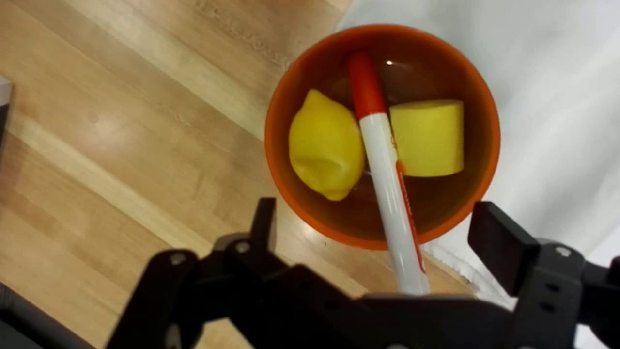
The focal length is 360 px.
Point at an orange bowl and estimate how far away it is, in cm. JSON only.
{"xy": [425, 71], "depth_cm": 20.6}
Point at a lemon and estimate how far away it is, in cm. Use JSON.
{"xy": [326, 146], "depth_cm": 19.4}
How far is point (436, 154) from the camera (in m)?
0.185
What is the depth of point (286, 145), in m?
0.210
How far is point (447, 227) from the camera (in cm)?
18.9
